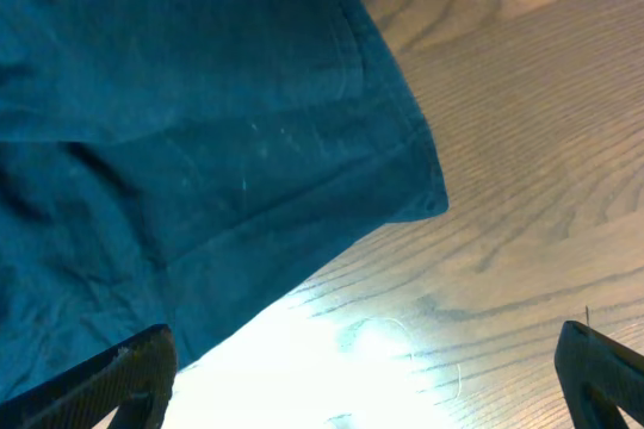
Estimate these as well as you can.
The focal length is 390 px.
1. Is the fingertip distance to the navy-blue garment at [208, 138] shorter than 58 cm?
Yes
